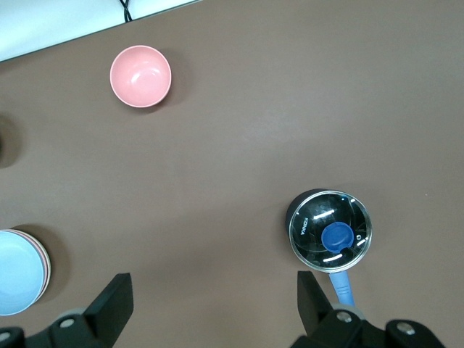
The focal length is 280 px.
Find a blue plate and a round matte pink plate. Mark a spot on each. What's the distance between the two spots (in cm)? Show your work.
Blue plate: at (22, 267), depth ~ 67.4 cm
Round matte pink plate: at (141, 70), depth ~ 66.1 cm
Gap across the image ~ 55.6 cm
Depth gap = 67.4 - 66.1 = 1.3 cm
Straight-line distance = sqrt(gap across the image**2 + depth gap**2) = sqrt(55.6**2 + 1.3**2) = 55.6 cm
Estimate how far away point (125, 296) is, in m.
0.141
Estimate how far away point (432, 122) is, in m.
0.649
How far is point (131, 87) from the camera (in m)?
0.661
